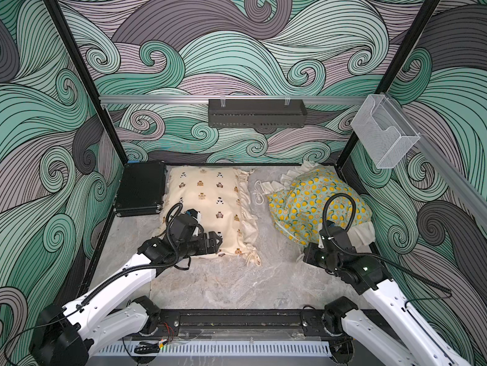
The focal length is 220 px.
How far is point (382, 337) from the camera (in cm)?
54.7
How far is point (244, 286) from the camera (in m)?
0.831
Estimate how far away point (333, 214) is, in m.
0.907
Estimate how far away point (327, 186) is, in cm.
99.7
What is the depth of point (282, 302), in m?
0.796
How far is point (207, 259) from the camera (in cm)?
89.4
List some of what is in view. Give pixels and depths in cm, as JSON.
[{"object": "black base rail", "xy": [243, 322], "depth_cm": 76.0}]
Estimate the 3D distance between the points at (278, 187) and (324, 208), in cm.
48.6
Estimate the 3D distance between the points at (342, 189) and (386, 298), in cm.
59.3
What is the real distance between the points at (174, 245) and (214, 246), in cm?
14.8
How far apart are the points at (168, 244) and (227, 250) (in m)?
0.317
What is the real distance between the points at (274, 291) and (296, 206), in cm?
37.1
